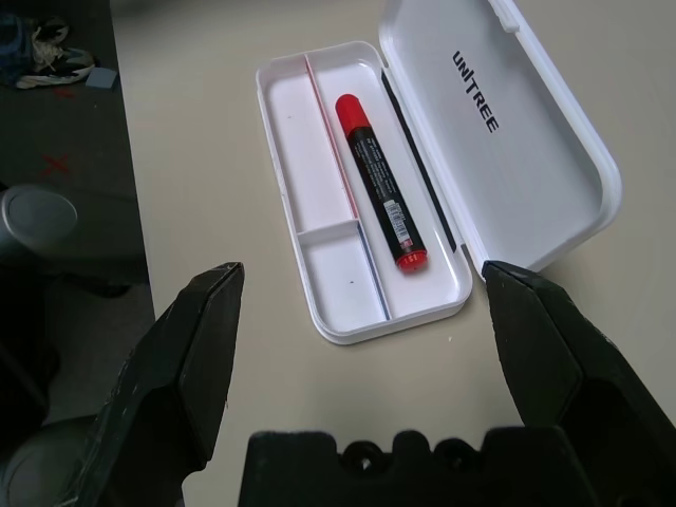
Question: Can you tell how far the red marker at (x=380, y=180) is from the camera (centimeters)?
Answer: I'd estimate 24.3 centimeters.

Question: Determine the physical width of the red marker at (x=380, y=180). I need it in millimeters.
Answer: I'd estimate 17 millimeters.

